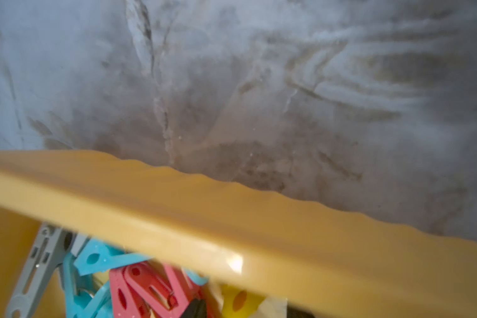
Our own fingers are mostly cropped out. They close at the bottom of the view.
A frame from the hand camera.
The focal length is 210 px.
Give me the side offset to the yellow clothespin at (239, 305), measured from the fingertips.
0.4cm left
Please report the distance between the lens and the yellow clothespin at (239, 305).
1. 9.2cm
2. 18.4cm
1
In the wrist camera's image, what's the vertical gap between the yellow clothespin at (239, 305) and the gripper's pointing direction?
0.5cm up
